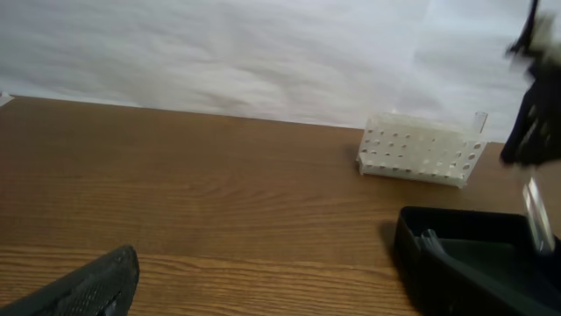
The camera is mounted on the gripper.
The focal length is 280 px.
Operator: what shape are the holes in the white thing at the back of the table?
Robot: small and round
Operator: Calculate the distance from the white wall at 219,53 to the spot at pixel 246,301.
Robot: 46.4 centimetres
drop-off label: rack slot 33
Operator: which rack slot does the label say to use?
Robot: The label says rack slot 33.
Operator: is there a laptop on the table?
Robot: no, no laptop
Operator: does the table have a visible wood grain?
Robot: Yes, wood grain is visible on the brown tabletop.
